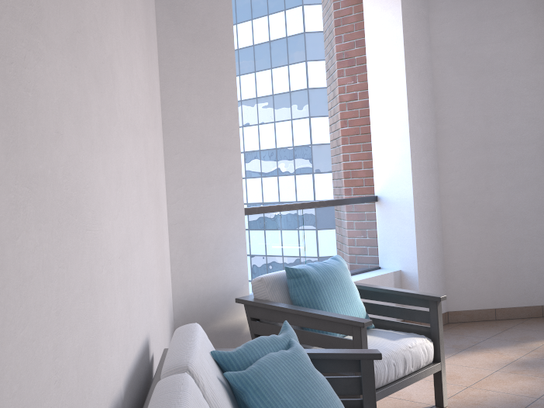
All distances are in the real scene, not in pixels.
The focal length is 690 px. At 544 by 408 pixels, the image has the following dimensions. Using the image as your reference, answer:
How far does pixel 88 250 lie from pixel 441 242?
471 cm

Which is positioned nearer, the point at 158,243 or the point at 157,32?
the point at 158,243

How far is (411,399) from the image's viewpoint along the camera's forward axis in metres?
3.91

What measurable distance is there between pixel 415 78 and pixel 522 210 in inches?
57.1

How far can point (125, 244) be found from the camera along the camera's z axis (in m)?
2.00

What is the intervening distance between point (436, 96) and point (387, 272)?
1.55 meters

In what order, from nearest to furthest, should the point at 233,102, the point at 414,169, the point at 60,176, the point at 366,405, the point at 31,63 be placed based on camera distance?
the point at 31,63 < the point at 60,176 < the point at 366,405 < the point at 233,102 < the point at 414,169

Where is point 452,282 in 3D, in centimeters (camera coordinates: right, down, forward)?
(150, 65, 584)

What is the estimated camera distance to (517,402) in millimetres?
3775

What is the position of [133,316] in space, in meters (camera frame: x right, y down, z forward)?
(-0.42, 0.34, 2.09)

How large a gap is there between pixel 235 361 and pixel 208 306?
1.53 metres

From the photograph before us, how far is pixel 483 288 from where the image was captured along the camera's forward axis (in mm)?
5866

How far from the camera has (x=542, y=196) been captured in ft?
19.3

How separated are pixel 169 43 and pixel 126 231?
1821mm

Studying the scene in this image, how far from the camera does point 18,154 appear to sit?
979 millimetres

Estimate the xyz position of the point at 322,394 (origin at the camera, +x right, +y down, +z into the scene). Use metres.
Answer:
(0.16, 0.61, 2.25)

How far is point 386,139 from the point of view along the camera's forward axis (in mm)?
5607

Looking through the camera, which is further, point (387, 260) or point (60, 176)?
point (387, 260)

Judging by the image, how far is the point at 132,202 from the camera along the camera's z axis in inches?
87.4

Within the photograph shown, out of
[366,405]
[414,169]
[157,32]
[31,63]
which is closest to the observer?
[31,63]

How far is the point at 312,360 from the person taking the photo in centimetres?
260

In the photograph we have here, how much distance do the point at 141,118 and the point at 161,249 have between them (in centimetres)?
75

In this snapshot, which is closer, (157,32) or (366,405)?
(366,405)
